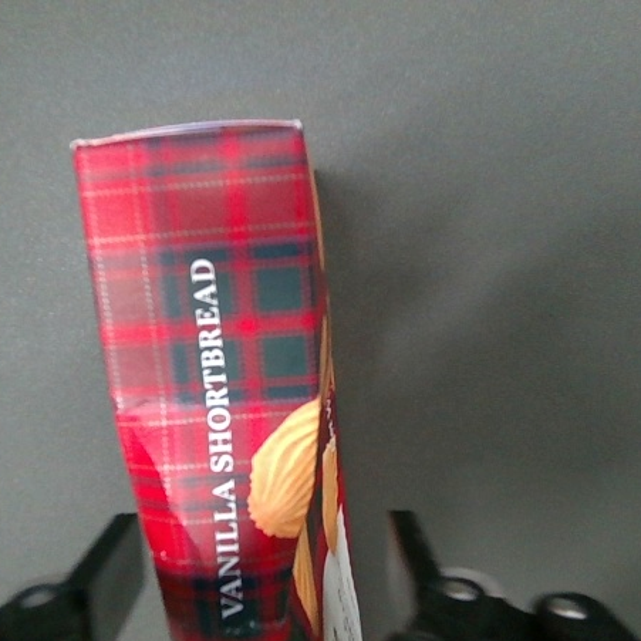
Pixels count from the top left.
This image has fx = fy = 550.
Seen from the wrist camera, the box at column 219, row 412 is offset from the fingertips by 0.3 centimetres to the left.
